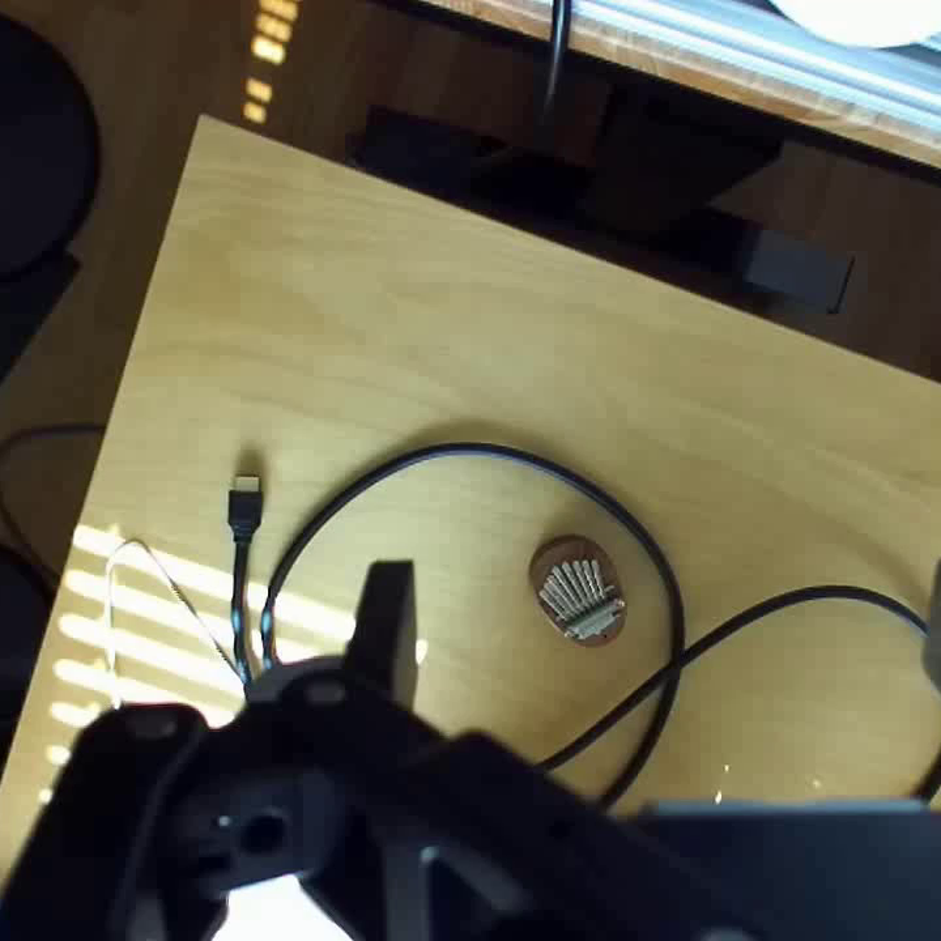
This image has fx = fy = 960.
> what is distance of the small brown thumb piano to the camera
56.7 centimetres
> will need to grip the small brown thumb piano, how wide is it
5.0 centimetres
